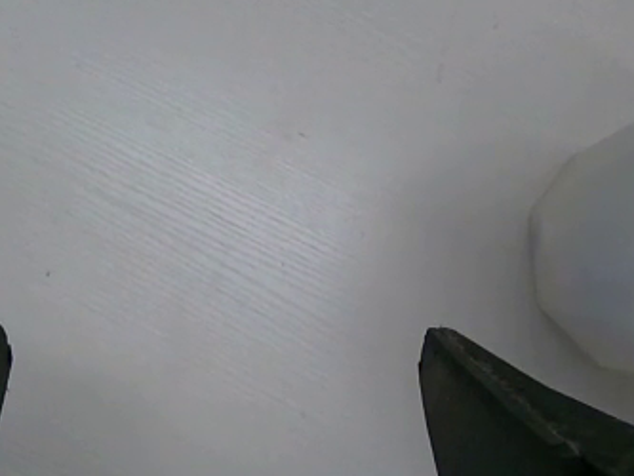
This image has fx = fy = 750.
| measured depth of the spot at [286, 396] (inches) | 18.0 |
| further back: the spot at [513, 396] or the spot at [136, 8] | spot at [136, 8] |
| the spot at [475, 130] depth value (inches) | 20.8 |
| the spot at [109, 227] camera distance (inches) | 17.2 |
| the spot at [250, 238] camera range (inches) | 18.3 |
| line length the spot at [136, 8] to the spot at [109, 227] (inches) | 5.5 |
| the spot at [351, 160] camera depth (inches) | 19.4 |
